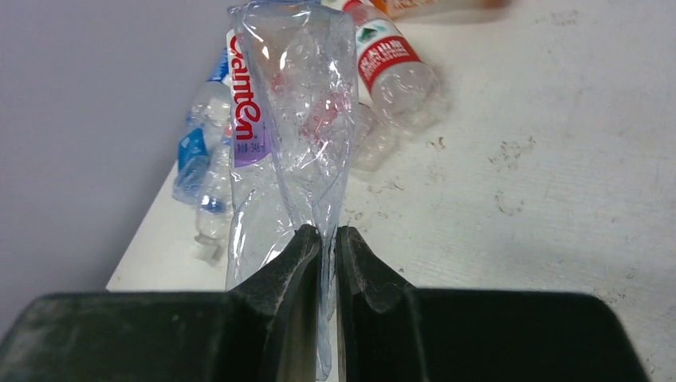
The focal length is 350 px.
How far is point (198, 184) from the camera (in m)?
0.54
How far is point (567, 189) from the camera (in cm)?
25.4
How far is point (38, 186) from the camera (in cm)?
55.3
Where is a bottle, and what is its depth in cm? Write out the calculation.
Pixel: (402, 83)
Edges: (364, 84), (410, 46)
Size in the image = sqrt((410 - 364)**2 + (84 - 46)**2) = 60 px
Real size ~ 5.8 cm
Distance = focal length * real size / size in the image = 350 * 5.8 / 60 = 33.8 cm
